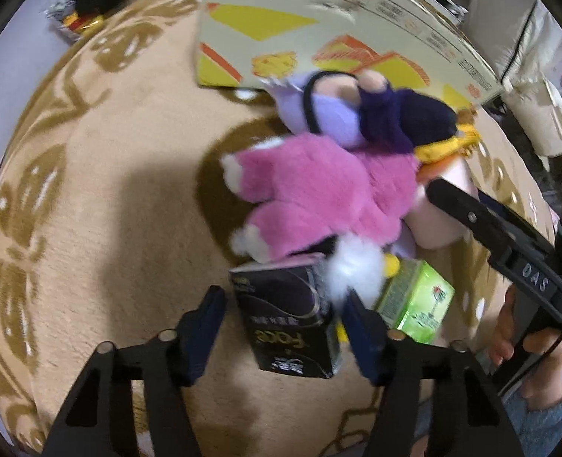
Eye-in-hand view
- Estimate the distance between the camera and the purple doll at (345, 111). Answer in centimeters. Digits only.
= 10.1
- Which is at a greater distance from the camera, the green tissue pack at (415, 304) or the black tissue pack at (289, 319)?
= green tissue pack
- Is the pink plush at (322, 196) located more distant from the camera compared to pixel (238, 95)?
= nope
- If you stretched a string from the purple doll at (345, 111) straight to pixel (211, 113), how long would it be, in centimeters? Digits only.
= 9.2
- Give me the depth of pixel (336, 225). Answer in centimeters. Digits only.
= 11.3
